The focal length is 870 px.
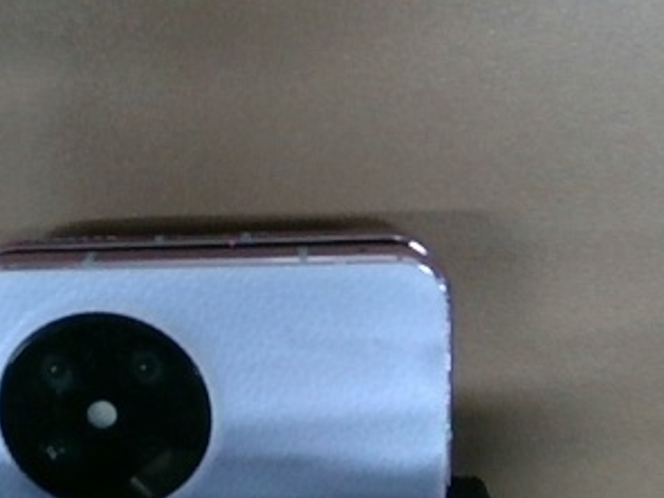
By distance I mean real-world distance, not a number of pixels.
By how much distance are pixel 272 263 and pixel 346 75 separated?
0.030m

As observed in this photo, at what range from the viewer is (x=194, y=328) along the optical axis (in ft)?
0.401

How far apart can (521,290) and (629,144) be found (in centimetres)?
2.8

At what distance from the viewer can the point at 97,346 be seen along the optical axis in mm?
121

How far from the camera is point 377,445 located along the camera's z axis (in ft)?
0.424

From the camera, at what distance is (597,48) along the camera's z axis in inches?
5.00

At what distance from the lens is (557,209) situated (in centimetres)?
13.6

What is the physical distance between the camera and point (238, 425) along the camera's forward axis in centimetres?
12.7

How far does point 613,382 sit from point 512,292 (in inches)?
0.96

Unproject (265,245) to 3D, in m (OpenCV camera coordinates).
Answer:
(-0.010, -0.001, 0.128)

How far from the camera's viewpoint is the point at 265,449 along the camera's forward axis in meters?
0.128

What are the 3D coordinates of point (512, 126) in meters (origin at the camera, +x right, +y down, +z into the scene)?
(0.027, -0.018, 0.131)

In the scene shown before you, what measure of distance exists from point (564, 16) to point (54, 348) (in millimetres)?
86

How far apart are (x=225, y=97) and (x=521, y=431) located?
0.249 ft

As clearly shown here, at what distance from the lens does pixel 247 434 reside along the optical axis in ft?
0.417

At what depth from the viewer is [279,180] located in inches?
5.27

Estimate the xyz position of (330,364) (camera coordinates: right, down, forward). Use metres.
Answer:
(0.000, 0.016, 0.125)
